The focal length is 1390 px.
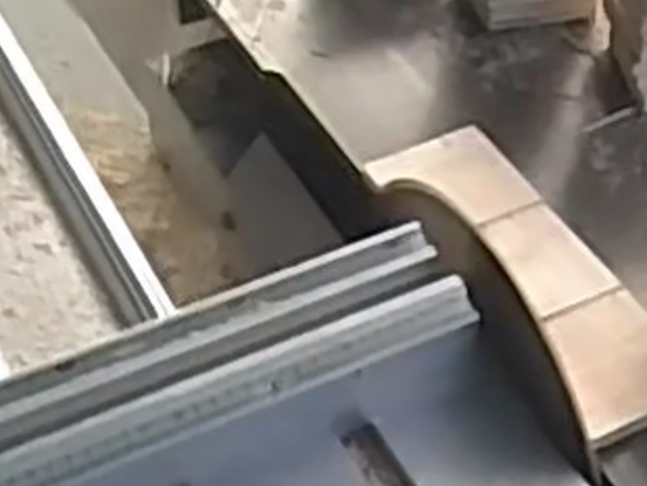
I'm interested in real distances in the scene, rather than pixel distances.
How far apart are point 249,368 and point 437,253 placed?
138 millimetres

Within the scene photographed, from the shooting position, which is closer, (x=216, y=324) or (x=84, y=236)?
(x=216, y=324)

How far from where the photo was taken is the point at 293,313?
77.9cm

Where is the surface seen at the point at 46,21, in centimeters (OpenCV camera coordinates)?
(-26.4, -21.2, 135.1)

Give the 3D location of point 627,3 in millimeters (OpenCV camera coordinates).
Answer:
(219, -174, 995)

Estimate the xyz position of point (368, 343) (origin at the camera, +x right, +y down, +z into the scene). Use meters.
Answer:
(0.025, 0.056, 0.778)

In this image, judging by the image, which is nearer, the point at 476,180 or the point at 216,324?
the point at 216,324

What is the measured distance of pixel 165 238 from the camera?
3.752ft

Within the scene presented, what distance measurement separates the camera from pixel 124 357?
75.4 cm

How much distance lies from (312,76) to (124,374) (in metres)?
0.384

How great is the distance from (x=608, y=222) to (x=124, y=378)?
0.353m

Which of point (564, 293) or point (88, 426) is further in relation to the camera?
point (564, 293)

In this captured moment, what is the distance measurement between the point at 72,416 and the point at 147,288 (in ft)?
0.966

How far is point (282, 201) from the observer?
1.020m

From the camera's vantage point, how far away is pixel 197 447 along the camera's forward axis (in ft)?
2.582

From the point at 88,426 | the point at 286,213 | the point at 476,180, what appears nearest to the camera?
the point at 88,426

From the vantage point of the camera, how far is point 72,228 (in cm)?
106.2

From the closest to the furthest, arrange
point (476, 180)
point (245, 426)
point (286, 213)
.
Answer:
1. point (245, 426)
2. point (476, 180)
3. point (286, 213)

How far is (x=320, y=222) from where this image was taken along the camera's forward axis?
993 mm

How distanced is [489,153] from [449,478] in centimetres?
26.5

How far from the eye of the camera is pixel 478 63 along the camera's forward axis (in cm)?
104.9

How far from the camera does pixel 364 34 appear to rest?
1088mm

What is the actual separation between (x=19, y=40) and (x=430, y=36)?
415 mm
